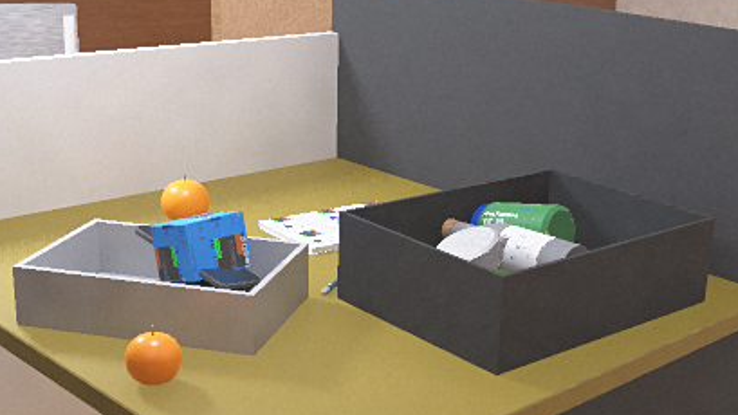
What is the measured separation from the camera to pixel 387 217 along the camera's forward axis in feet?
5.04

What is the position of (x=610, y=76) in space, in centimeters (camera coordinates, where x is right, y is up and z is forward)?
(36.4, 19.7, 172.1)

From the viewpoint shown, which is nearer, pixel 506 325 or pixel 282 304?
pixel 506 325

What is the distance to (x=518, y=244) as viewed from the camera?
57.05 inches

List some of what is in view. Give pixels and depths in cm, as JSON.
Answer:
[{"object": "box", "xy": [201, 246], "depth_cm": 140.4}]

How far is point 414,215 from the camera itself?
1566mm

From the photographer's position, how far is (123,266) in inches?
62.09

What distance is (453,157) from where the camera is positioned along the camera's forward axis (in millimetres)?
2002

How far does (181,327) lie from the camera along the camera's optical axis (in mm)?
1355

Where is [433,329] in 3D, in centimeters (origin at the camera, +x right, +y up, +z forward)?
(7.8, -14.6, 137.4)

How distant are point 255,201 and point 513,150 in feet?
1.44

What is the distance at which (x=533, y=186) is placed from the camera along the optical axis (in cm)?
170.5

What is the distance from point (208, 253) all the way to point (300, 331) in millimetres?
146

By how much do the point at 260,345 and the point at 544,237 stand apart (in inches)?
14.88

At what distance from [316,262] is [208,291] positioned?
1.121 ft

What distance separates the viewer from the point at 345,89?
2187mm

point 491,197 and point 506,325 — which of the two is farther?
point 491,197
